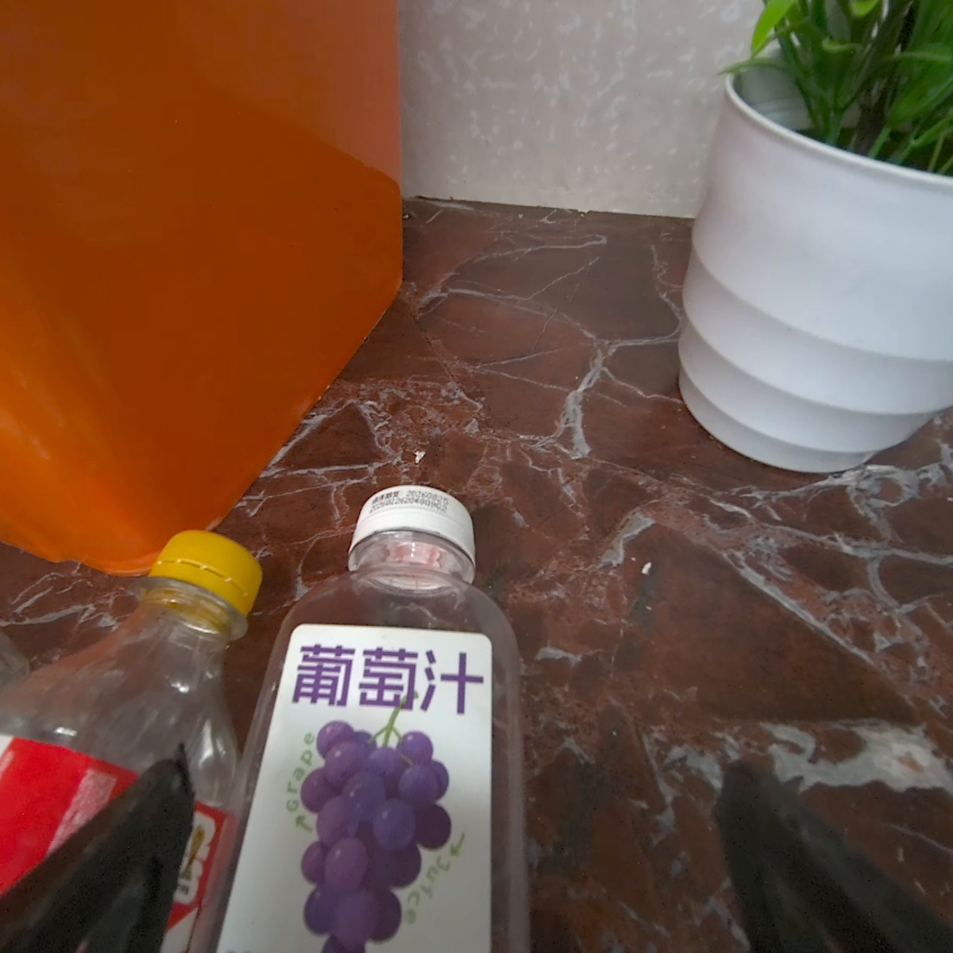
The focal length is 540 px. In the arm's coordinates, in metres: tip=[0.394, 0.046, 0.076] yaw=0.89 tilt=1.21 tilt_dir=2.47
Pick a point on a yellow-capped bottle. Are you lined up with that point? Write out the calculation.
Yellow-capped bottle: pixel (167, 660)
Going straight down, the gripper lands at: (442, 826)
Gap right in the picture ≈ -0.066 m
Gap up in the picture ≈ 0.033 m
Picture right, in the arm's axes = (cos(yaw), sin(yaw)) = (cos(0.89), sin(0.89)) = (0.629, 0.777)
Picture up, in the arm's axes = (-sin(yaw), cos(yaw)) = (-0.777, 0.629)
Move = gap right * picture right + gap up * picture up = -0.066 * (0.629, 0.777) + 0.033 * (-0.777, 0.629) = (-0.067, -0.031) m
New position = tip + move = (0.394, 0.046) + (-0.067, -0.031) = (0.327, 0.015) m
Length of the move = sqrt((-0.067)^2 + (-0.031)^2) = 0.074 m
Lined up (within 0.02 m)? 0.074 >= 0.02, so no
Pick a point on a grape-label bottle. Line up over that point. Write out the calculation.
Grape-label bottle: pixel (390, 742)
Going straight down, the gripper lands at: (442, 826)
Gap right in the picture ≈ -0.012 m
Gap up in the picture ≈ 0.016 m
Picture right, in the arm's axes = (cos(yaw), sin(yaw)) = (cos(0.89), sin(0.89)) = (0.629, 0.777)
Picture up, in the arm's axes = (-sin(yaw), cos(yaw)) = (-0.777, 0.629)
Move = gap right * picture right + gap up * picture up = -0.012 * (0.629, 0.777) + 0.016 * (-0.777, 0.629) = (-0.020, 0.001) m
New position = tip + move = (0.394, 0.046) + (-0.020, 0.001) = (0.374, 0.047) m
Length of the move = sqrt((-0.020)^2 + 0.001^2) = 0.02002 m
Lined up already (within 0.02 m)? 0.02002 >= 0.02, so no
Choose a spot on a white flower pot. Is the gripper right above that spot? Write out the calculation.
White flower pot: pixel (860, 329)
Going straight down, the gripper lands at: (442, 826)
Gap right in the picture ≈ 0.130 m
Gap up in the picture ≈ 0.117 m
Picture right, in the arm's axes = (cos(yaw), sin(yaw)) = (cos(0.89), sin(0.89)) = (0.629, 0.777)
Picture up, in the arm's axes = (-sin(yaw), cos(yaw)) = (-0.777, 0.629)
Move = gap right * picture right + gap up * picture up = 0.130 * (0.629, 0.777) + 0.117 * (-0.777, 0.629) = (-0.009, 0.175) m
New position = tip + move = (0.394, 0.046) + (-0.009, 0.175) = (0.385, 0.221) m
Length of the move = sqrt((-0.009)^2 + 0.175^2) = 0.175 m
Lined up (within 0.02 m)? 0.175 >= 0.02, so no
